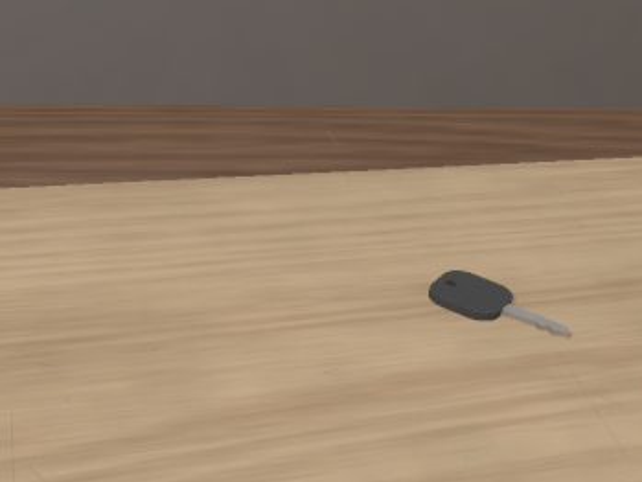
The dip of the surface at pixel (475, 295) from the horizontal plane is 0 degrees.
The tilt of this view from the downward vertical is 64 degrees.
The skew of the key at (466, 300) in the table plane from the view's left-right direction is 29 degrees.
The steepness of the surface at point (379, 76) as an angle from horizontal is 90 degrees.
